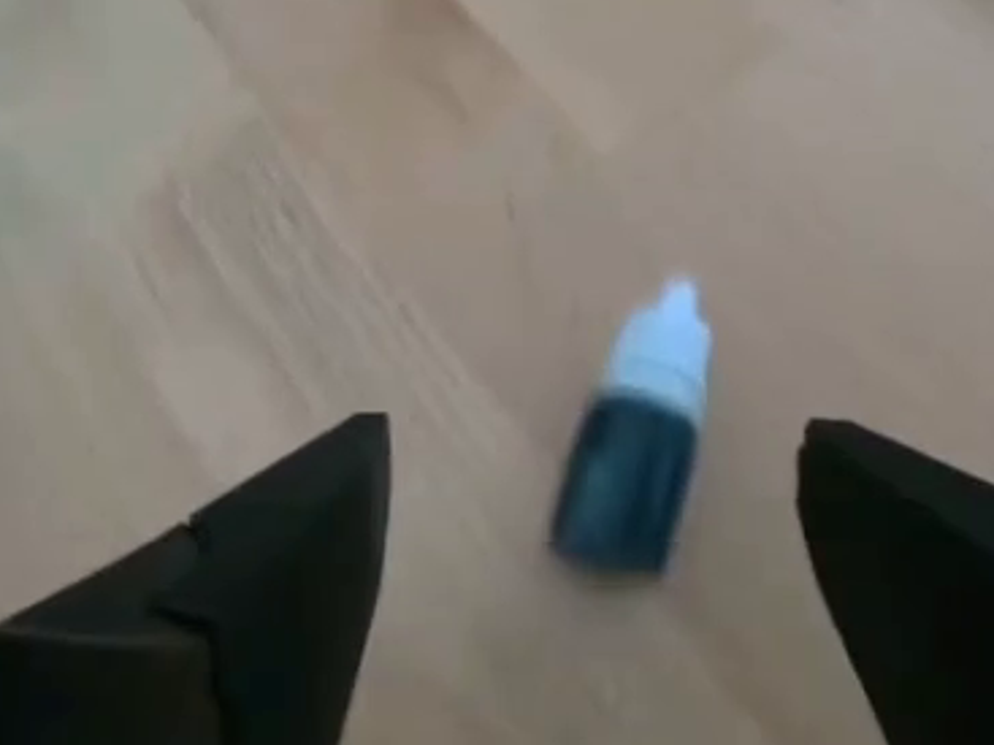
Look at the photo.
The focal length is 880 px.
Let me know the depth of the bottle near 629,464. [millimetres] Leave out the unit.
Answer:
139
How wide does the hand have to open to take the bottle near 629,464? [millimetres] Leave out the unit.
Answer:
18
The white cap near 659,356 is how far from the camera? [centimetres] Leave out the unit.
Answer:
14.9
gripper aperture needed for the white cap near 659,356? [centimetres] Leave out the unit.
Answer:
1.5
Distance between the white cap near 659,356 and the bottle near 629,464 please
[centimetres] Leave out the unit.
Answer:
2.0
